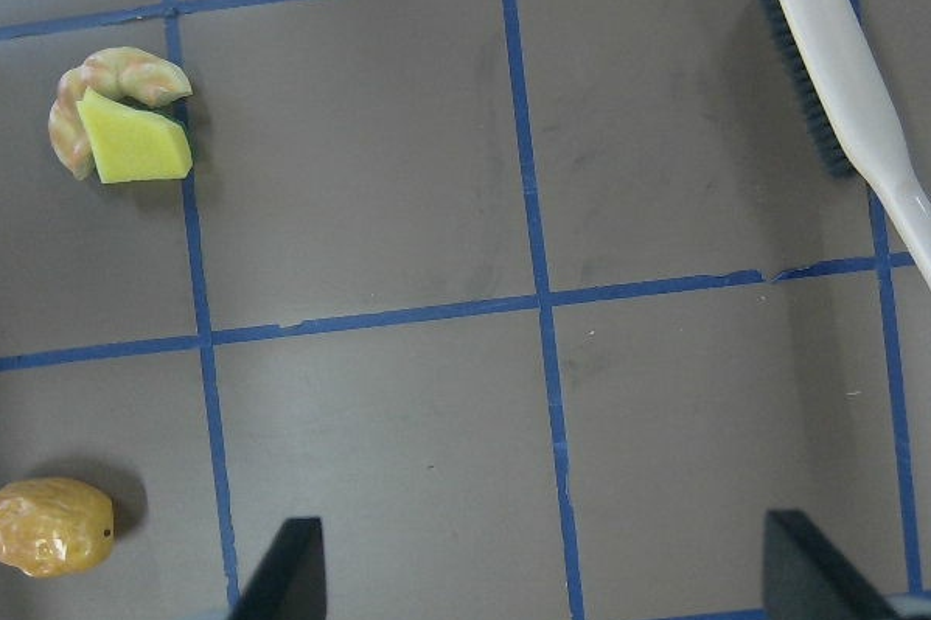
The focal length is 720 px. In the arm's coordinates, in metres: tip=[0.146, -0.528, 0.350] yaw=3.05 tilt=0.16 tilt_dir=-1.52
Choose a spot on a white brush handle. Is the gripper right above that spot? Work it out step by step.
White brush handle: at (841, 66)
Going straight down, the gripper lands at: (521, 380)
Offset right in the picture ~ 0.206 m
Offset up in the picture ~ 0.198 m
Picture right, in the arm's axes = (cos(yaw), sin(yaw)) = (cos(3.05), sin(3.05)) = (-0.996, 0.091)
Picture up, in the arm's axes = (-sin(yaw), cos(yaw)) = (-0.091, -0.996)
Move = offset right * picture right + offset up * picture up = 0.206 * (-0.996, 0.091) + 0.198 * (-0.091, -0.996) = (-0.223, -0.178) m
Goal = tip + move = (0.146, -0.528) + (-0.223, -0.178) = (-0.077, -0.706) m
Distance to move = sqrt((-0.223)**2 + (-0.178)**2) = 0.285 m
Lined up (within 0.02 m)? 0.285 >= 0.02, so no
